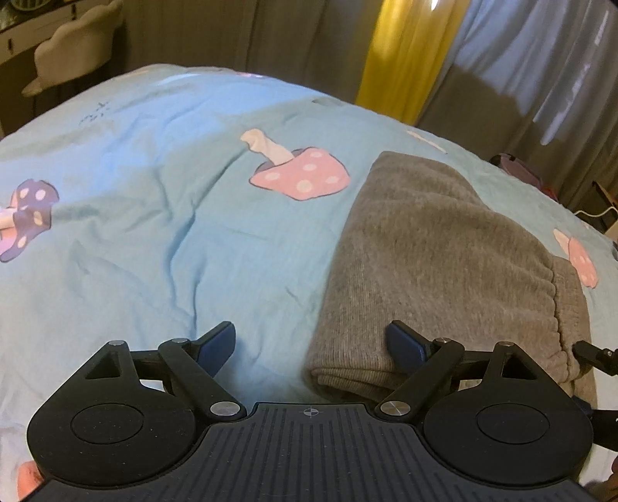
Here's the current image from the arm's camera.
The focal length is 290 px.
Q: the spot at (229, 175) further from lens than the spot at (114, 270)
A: Yes
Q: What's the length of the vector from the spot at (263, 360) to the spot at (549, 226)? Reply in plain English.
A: Looks like 21.1 in.
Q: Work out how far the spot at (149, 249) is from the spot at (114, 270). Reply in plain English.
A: That's roughly 1.3 in.
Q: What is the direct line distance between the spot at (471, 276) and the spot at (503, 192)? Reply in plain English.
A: My estimate is 14.3 in.
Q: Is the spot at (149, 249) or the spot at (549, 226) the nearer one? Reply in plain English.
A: That would be the spot at (149, 249).
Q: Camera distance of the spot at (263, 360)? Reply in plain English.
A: Roughly 7.0 in.
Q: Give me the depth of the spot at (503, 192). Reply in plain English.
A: 16.6 in, roughly.
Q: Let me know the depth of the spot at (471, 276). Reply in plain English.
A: Depth: 7.0 in.
